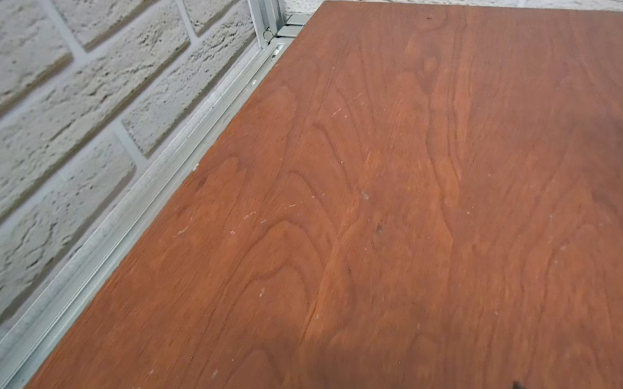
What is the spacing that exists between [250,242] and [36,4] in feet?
0.641

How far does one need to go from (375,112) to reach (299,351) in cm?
18.3

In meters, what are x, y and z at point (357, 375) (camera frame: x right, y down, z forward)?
(0.021, 0.078, 0.151)

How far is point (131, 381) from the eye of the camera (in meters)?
0.168

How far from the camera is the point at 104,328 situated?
7.49 inches

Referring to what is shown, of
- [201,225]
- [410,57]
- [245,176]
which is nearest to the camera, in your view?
[201,225]

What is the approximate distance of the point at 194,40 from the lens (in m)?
0.366

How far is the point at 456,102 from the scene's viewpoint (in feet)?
0.879

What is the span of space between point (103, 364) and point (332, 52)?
0.300 meters

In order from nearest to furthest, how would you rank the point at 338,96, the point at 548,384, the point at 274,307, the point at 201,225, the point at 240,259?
the point at 548,384 → the point at 274,307 → the point at 240,259 → the point at 201,225 → the point at 338,96

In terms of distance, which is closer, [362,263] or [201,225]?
[362,263]

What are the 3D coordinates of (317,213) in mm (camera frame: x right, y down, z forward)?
(4, 12, 217)

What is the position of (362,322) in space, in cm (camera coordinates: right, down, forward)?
(2.6, 6.1, 16.7)

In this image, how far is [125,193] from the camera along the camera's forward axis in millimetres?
315

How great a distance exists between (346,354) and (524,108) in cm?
21.9

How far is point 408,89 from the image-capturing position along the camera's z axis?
28.8 centimetres

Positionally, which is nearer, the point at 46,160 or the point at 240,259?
the point at 240,259

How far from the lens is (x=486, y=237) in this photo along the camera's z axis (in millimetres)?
186

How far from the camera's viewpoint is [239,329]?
0.578ft

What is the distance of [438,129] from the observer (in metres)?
0.250

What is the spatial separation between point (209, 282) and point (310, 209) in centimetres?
7.3

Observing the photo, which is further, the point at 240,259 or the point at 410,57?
the point at 410,57

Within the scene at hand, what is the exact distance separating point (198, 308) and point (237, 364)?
0.039m
